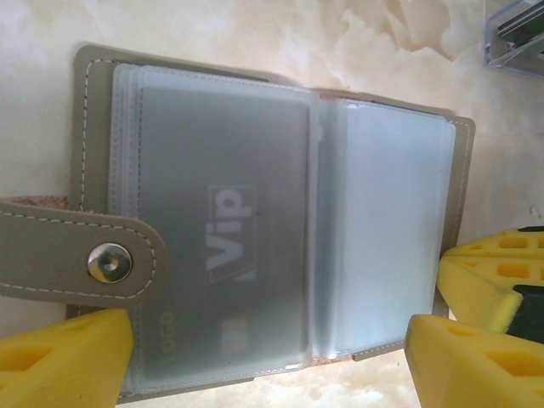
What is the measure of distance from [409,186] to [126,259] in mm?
109

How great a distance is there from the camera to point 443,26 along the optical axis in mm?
152

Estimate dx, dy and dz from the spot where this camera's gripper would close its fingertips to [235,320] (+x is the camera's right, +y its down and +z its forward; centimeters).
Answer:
(-1.1, 0.2, 1.3)

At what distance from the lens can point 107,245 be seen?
7.7cm

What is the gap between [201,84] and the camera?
4.04 inches

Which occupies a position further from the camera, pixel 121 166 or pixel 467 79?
pixel 467 79

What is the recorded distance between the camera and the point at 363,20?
5.25 inches

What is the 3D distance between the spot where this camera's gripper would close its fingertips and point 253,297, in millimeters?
17

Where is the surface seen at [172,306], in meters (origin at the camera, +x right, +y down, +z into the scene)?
(-0.028, 0.030, 0.100)

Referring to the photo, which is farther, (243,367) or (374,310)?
(374,310)

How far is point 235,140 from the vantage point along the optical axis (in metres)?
0.10

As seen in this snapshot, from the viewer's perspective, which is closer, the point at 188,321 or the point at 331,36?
the point at 188,321

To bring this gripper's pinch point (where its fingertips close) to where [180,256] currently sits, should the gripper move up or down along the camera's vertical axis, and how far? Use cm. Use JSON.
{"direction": "up", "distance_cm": 1.9}

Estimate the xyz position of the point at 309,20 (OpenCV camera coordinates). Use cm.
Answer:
(1.6, -6.9, 12.3)

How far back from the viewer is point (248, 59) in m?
0.11

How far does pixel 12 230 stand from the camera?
2.93 inches

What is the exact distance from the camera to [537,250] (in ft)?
0.43

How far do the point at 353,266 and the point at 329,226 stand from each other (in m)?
0.02

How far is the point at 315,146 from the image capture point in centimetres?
11.7

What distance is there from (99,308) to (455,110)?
17.0cm

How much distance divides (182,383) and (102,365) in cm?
3.2

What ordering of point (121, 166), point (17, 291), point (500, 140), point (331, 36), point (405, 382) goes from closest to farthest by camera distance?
point (17, 291) → point (121, 166) → point (331, 36) → point (405, 382) → point (500, 140)

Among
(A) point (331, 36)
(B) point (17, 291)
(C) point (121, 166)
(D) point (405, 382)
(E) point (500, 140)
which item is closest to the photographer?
(B) point (17, 291)

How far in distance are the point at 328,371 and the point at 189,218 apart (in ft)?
0.28

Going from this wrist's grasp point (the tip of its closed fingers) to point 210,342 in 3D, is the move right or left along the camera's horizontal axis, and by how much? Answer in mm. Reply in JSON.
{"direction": "left", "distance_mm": 18}

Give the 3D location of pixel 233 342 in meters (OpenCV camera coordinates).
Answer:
(-0.011, 0.044, 0.107)

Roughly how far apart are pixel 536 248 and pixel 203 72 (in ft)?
0.47
